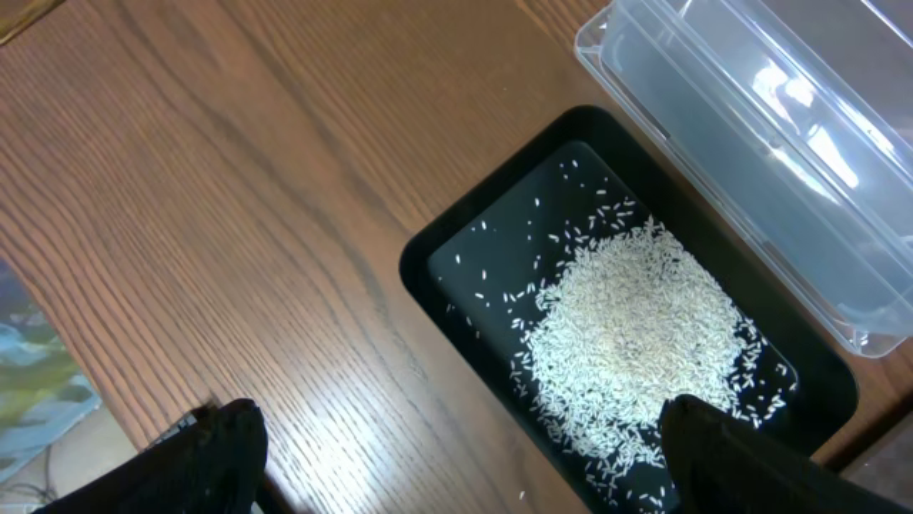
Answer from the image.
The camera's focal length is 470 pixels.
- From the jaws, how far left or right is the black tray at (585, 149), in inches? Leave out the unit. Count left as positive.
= -3.8
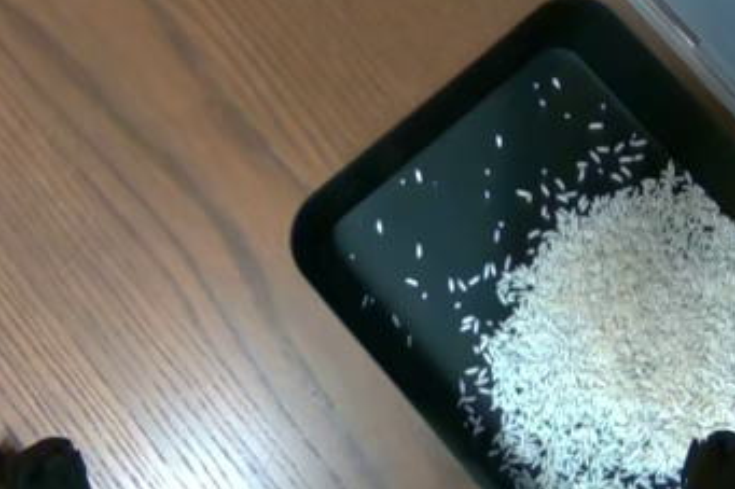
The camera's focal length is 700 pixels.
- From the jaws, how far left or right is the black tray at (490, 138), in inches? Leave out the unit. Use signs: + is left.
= -2.1
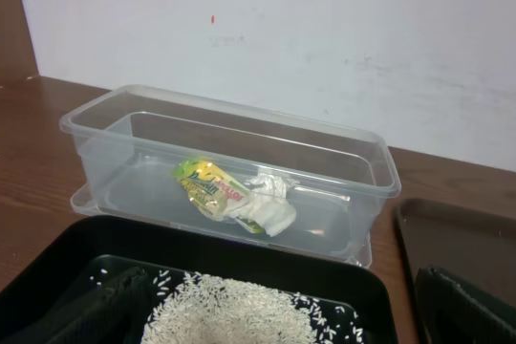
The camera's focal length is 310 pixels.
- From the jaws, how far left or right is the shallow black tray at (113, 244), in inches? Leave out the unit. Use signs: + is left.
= +6.1
